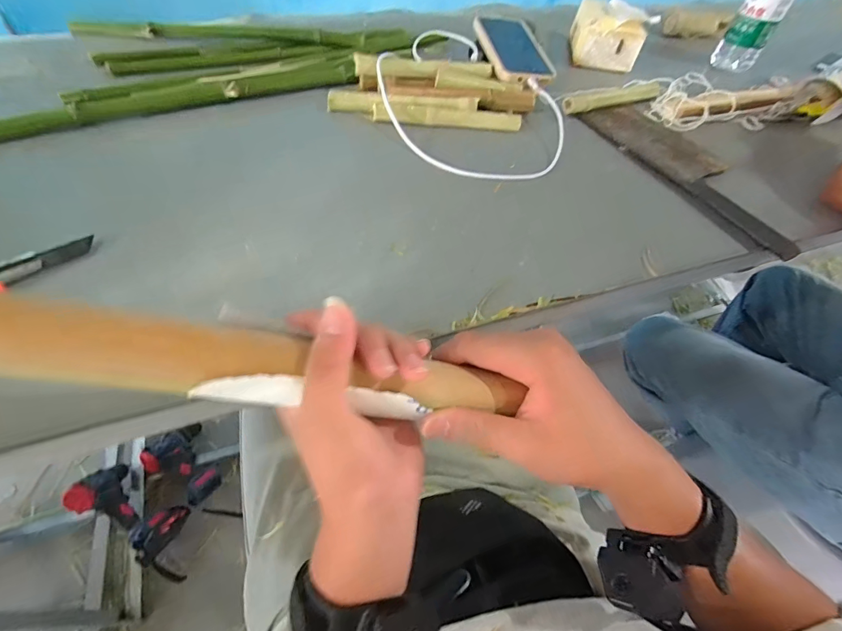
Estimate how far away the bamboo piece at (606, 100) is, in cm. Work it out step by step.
Edge pixels: (561, 106), (662, 87)
Actual span ≈ 14.0 cm
Span in the image = √((662 - 561)² + (106 - 87)²) = 103 px
Focal length ≈ 400 px
Distance from the camera = focal length · actual span / span in the image = 400 · 14.0 / 103 = 54.4 cm
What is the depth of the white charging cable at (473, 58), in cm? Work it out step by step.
Edge pixels: (376, 57), (555, 166)
Actual span ≈ 26.9 cm
Span in the image = √((555 - 376)² + (166 - 57)²) = 210 px
Distance from the camera = focal length · actual span / span in the image = 400 · 26.9 / 210 = 51.2 cm
